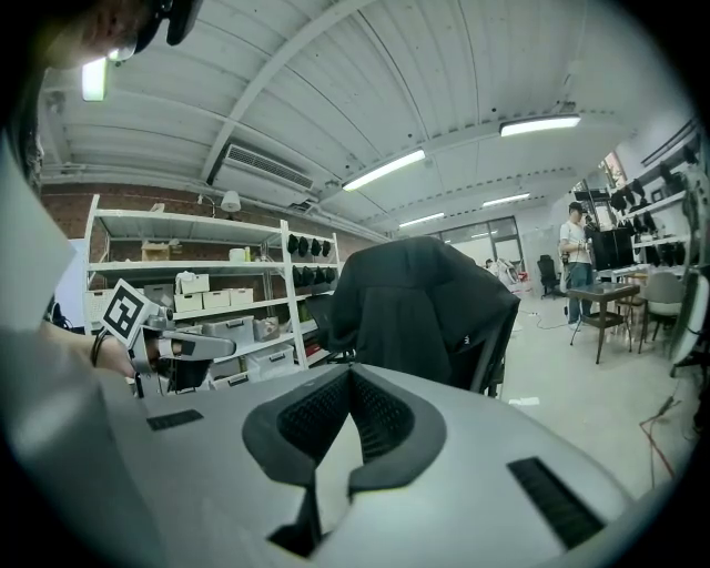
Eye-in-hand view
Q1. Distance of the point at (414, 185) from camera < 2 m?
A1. No.

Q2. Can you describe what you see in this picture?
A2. I see a workshop-like room with white shelves of bins against a brick wall, a chair draped with a black garment, a person standing near tables on the right, and my gripper in the foreground.

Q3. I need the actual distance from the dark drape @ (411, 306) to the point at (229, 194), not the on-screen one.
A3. 2.10 m.

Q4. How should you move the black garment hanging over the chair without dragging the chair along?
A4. Pinch the fabric gently near the top and lift it straight up until it clears the chair back.

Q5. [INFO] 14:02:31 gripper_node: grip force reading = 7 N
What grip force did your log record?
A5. The log recorded a grip force of 7 N.

